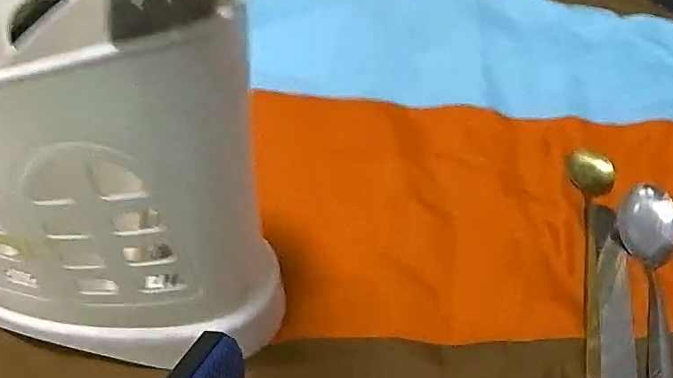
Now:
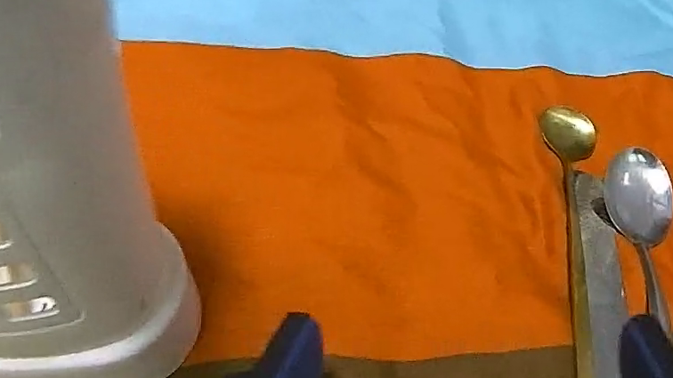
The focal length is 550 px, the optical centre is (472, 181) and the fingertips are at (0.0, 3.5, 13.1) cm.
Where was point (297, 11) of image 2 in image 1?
[363, 66]
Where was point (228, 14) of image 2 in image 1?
[305, 68]
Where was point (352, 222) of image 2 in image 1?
[407, 239]
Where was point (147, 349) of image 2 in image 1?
[247, 325]
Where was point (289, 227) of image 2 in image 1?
[356, 240]
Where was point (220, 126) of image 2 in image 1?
[299, 160]
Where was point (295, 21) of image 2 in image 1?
[361, 75]
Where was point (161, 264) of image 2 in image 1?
[262, 259]
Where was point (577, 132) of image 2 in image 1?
[598, 171]
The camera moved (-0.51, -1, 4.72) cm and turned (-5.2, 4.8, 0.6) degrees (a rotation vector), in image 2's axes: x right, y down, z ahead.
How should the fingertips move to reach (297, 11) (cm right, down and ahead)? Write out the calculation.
Same point in image 1: (363, 66)
Lens distortion: too large to triangulate
Depth ~ 26.3 cm
Right of the camera ~ -9.0 cm
Down from the camera ~ -8.8 cm
From the fingertips = (right, down, depth) - fingertips = (-9.0, -8.8, 26.3) - (0.0, 3.5, 13.1) = (-9.0, -12.3, 13.2) cm
Would closing now pinch that exact spot? no
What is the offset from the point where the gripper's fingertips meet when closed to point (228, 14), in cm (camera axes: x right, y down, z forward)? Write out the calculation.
Same point in image 1: (305, 68)
Lens distortion: too large to triangulate
Depth ~ 24.7 cm
Right of the camera ~ -12.2 cm
Down from the camera ~ -8.4 cm
From the fingertips = (right, down, depth) - fingertips = (-12.2, -8.4, 24.7) - (0.0, 3.5, 13.1) = (-12.2, -11.9, 11.6) cm
Would closing now pinch that exact spot? no
